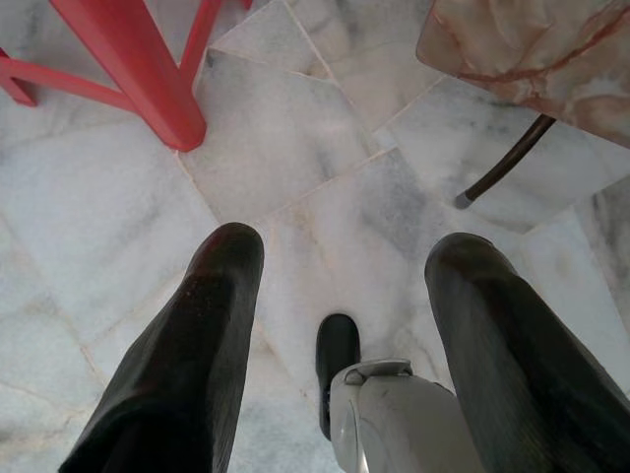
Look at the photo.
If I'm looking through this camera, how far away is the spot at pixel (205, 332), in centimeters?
6.2cm
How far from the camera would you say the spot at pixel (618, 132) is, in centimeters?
44.6cm
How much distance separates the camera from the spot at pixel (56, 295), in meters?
0.644m
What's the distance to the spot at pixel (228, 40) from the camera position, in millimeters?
719mm
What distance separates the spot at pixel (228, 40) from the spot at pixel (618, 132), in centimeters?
61.7cm
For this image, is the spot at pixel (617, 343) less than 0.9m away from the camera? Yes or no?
Yes
